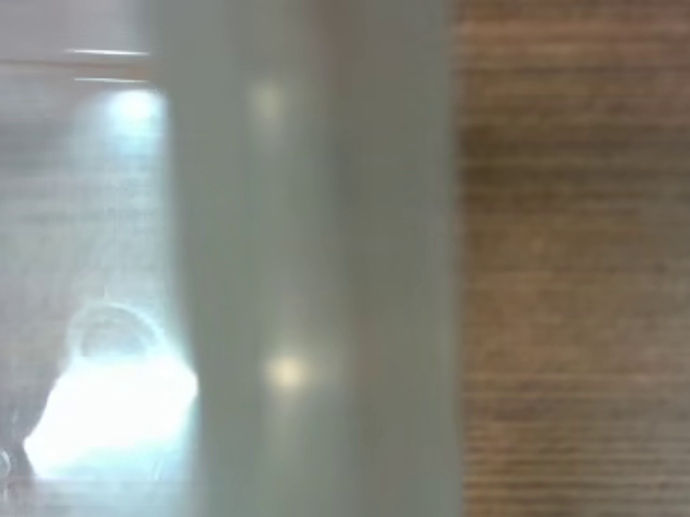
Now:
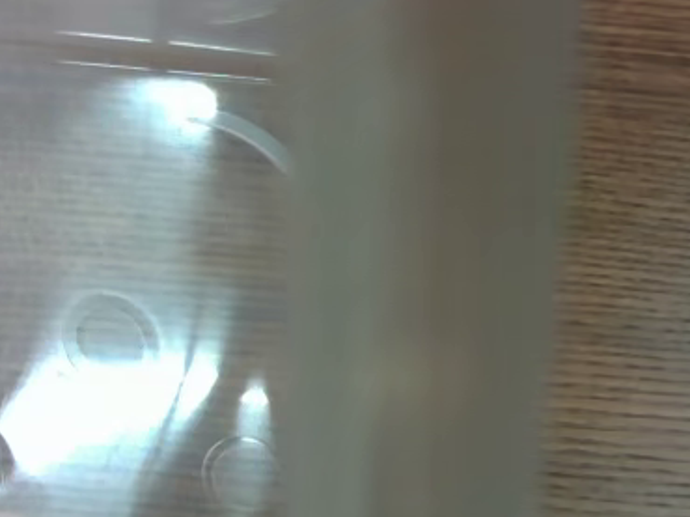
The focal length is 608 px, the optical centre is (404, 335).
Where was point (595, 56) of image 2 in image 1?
[662, 148]
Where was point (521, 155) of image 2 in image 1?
[597, 249]
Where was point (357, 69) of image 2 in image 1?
[434, 184]
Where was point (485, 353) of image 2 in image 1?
[575, 438]
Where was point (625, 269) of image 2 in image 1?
out of view
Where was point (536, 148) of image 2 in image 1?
[611, 241]
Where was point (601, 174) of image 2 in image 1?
[676, 258]
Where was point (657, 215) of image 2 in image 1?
out of view
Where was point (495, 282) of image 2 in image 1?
[580, 371]
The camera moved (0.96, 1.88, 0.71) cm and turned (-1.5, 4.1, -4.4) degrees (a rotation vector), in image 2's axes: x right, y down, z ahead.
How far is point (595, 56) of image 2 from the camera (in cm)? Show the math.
Same point in image 1: (662, 148)
Lens distortion: small
Corrected for the turn = (662, 148) rotated by (1.5, -4.1, 4.4) degrees = (628, 154)
Shift in y = 154 - 56 = 98 px
Pixels from centre = 154 - 335 = -181 px
Depth = (focal length * move down - pixels from centre * move ahead) / shift = (608 * 1.88 - (-181) * 0.71) / 98 = (1143.04 - (-128.51)) / 98 = 1271.55 / 98 = 13.0 cm
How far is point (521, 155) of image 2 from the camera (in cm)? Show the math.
Same point in image 1: (597, 249)
Lens distortion: small
Corrected for the turn = (597, 249) rotated by (1.5, -4.1, 4.4) degrees = (557, 248)
Shift in y = 248 - 155 = 93 px
Pixels from centre = 248 - 335 = -87 px
Depth = (focal length * move down - pixels from centre * move ahead) / shift = (608 * 1.88 - (-87) * 0.71) / 93 = (1143.04 - (-61.77)) / 93 = 1204.81 / 93 = 13.0 cm
